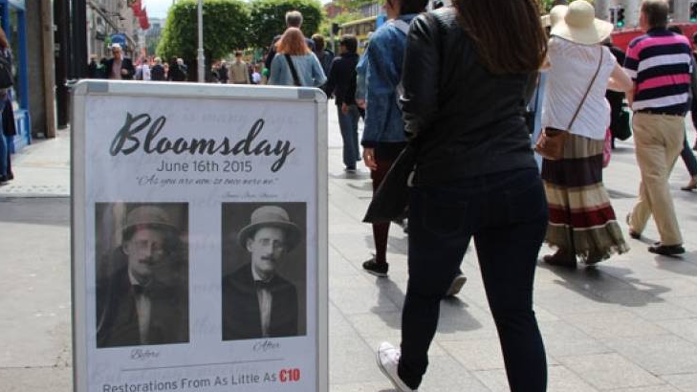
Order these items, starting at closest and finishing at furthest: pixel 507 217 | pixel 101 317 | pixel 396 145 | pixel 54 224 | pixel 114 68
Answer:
1. pixel 101 317
2. pixel 507 217
3. pixel 396 145
4. pixel 54 224
5. pixel 114 68

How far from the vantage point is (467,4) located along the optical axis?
125 inches

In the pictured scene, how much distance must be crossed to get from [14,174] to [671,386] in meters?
8.66

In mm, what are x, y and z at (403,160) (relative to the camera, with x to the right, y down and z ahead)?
(213, -139, 3471)

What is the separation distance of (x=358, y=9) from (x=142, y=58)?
9.65 meters

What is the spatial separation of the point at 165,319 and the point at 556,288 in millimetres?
3862

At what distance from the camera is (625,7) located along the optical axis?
32787 mm

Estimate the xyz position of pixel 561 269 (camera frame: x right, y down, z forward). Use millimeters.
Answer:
(1505, 516, 6403)

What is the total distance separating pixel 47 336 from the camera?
4607mm

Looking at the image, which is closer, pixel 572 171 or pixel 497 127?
pixel 497 127

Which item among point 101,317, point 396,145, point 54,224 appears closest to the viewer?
point 101,317

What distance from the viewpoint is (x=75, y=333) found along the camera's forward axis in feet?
7.90

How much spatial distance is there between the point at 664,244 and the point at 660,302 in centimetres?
142

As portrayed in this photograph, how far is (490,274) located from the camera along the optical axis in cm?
321

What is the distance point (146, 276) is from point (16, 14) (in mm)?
13065

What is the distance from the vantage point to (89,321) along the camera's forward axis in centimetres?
242

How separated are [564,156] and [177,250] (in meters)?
4.14

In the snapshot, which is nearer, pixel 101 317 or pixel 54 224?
pixel 101 317

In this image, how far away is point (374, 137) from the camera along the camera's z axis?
5577 mm

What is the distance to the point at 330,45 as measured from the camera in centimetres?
5224

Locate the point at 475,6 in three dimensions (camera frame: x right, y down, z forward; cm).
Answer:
(45, -67, 317)

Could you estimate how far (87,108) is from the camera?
2368mm

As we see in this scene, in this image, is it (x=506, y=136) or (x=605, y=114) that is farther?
(x=605, y=114)
